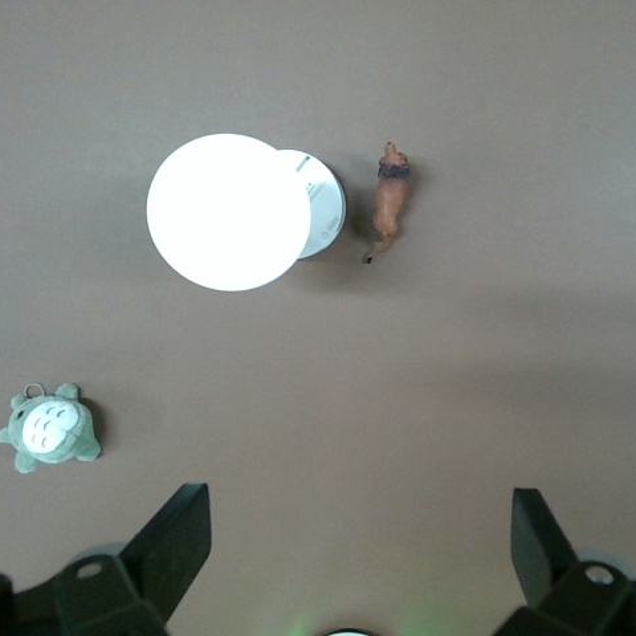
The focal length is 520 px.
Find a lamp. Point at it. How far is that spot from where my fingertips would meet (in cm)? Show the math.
Where the fingertips would meet: pixel (361, 517), depth ≈ 16.4 cm
Lamp: pixel (240, 208), depth ≈ 37.2 cm
Forward = object depth - fingertip depth = 37.2 - 16.4 = 20.8 cm
Right of the fingertips ≈ -10.1 cm
Down from the fingertips ≈ -14.6 cm
Straight-line distance = √(forward² + right² + down²) = √(20.8² + (-10.1)² + (-14.6)²) = 27.3 cm
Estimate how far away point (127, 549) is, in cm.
11.7
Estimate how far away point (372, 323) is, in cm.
61.5
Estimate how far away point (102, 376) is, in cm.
63.1
